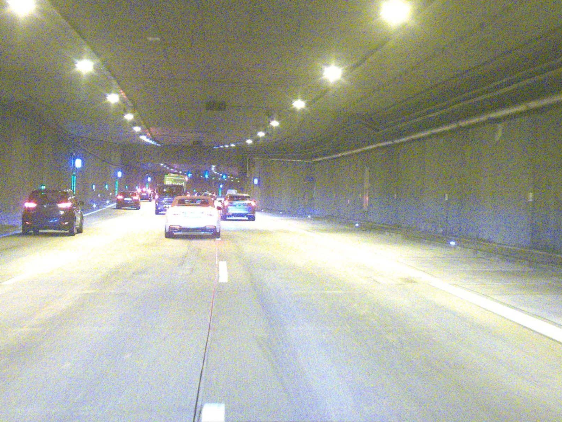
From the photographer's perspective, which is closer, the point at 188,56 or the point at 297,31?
the point at 297,31

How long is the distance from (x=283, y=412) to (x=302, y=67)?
26.0m

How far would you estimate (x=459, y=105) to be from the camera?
3582 centimetres

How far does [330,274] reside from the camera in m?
22.0

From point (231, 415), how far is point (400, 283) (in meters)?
12.0

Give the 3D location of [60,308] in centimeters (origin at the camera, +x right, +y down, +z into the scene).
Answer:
(-285, 124, 1553)

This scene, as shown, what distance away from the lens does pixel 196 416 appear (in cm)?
816

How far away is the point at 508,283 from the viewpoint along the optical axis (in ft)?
65.4

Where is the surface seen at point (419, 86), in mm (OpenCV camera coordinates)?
(4373, -3901, 38043)

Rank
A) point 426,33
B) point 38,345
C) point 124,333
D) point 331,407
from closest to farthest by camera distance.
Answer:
point 331,407
point 38,345
point 124,333
point 426,33

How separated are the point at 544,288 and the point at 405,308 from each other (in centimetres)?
402

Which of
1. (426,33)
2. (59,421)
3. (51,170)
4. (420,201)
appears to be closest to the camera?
(59,421)

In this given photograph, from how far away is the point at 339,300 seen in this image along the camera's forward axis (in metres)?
16.7

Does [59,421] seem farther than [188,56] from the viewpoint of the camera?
No

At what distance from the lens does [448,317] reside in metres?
14.5

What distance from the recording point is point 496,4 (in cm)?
2134

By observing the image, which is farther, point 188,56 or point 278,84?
point 278,84

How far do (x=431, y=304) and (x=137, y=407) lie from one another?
851 cm

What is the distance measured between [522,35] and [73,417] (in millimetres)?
19032

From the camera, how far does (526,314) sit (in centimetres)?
1492

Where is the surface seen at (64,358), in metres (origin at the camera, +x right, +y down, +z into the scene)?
(-1.98, 1.34, 10.97)

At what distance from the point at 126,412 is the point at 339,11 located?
15.8 meters

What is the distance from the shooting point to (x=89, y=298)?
667 inches
